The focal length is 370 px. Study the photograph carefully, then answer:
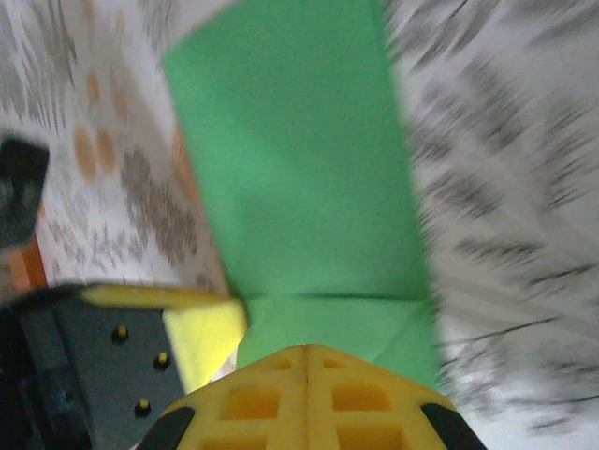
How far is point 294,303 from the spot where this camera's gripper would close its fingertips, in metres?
0.046

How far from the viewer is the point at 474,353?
0.311ft

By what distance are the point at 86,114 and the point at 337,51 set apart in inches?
8.26

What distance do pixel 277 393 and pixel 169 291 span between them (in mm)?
109

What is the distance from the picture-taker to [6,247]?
5.40 inches

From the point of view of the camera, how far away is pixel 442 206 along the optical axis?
92 mm

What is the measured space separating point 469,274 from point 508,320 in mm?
14

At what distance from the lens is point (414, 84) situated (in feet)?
0.297

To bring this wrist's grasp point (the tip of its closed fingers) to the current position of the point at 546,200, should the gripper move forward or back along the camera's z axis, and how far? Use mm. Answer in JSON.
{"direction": "back", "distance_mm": 17}

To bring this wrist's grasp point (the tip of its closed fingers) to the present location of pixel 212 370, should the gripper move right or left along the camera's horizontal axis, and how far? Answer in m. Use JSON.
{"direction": "left", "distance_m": 0.036}

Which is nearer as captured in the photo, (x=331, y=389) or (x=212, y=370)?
(x=331, y=389)

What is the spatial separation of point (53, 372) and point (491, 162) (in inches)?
5.85

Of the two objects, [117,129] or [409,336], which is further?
[117,129]

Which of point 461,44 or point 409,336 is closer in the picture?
point 461,44

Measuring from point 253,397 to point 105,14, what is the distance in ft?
0.702

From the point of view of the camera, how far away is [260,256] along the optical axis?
147mm

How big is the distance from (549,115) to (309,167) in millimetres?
67

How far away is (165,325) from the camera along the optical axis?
12.9 centimetres

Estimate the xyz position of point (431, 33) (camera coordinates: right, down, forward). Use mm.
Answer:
(30, -45, 85)

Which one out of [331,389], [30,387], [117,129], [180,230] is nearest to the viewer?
[331,389]

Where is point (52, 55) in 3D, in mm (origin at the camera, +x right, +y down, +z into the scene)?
(-182, -123, 264)

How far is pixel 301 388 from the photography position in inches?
2.70

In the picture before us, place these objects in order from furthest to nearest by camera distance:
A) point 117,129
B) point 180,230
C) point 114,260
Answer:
point 114,260 → point 117,129 → point 180,230

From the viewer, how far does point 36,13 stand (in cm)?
26.8

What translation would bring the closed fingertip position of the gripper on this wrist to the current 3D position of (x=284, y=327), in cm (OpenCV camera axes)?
(-0.8, 0.5, 5.3)

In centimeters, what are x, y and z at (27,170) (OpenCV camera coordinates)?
(-10.6, -2.1, 13.9)

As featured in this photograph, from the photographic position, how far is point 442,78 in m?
0.086
